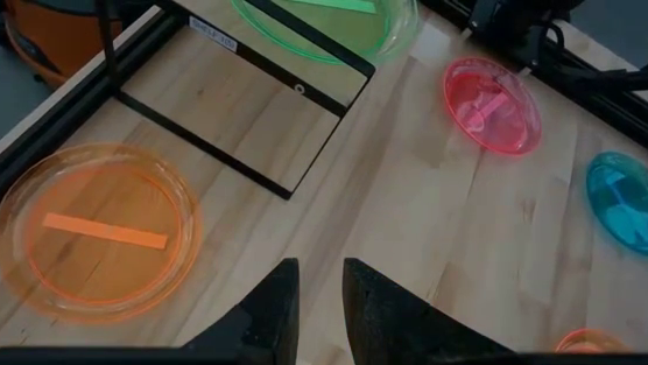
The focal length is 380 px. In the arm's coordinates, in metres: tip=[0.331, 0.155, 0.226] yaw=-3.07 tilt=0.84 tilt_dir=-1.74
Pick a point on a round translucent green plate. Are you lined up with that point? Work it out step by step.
Round translucent green plate: pixel (372, 25)
Going straight down, the gripper lands at: (236, 359)
Error right in the picture ≈ 0.070 m
Error up in the picture ≈ 0.221 m
Picture right, in the arm's axes = (cos(yaw), sin(yaw)) = (cos(-3.07), sin(-3.07)) = (-0.997, -0.072)
Picture up, in the arm's axes = (-sin(yaw), cos(yaw)) = (0.072, -0.997)
Move = error right · picture right + error up · picture up = 0.070 · (-0.997, -0.072) + 0.221 · (0.072, -0.997) = (-0.054, -0.225) m
Goal = tip + move = (0.331, 0.155) + (-0.054, -0.225) = (0.277, -0.070) m
Length of the move = √((-0.054)² + (-0.225)²) = 0.231 m
Lined up (within 0.02 m)? 0.231 ≥ 0.02, so no
